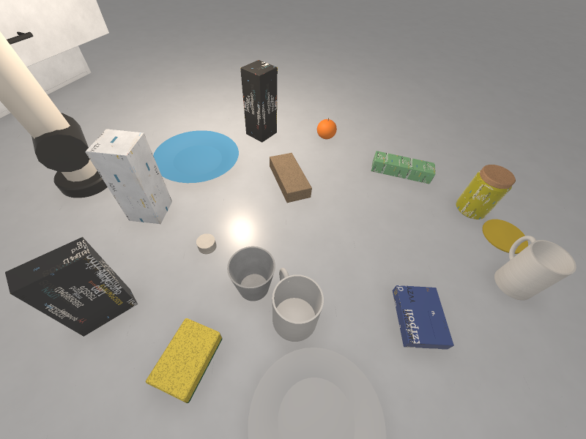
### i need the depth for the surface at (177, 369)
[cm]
around 44.6cm

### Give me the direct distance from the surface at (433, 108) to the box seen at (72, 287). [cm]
around 123.2cm

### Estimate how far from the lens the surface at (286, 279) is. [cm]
around 48.8cm

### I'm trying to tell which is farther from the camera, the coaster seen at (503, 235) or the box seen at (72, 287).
the coaster

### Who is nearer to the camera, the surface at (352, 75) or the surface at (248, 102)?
the surface at (248, 102)

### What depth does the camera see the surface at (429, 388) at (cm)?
around 47.7cm

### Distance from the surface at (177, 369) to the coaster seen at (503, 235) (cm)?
around 78.1cm

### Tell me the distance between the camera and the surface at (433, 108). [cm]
around 109.2cm

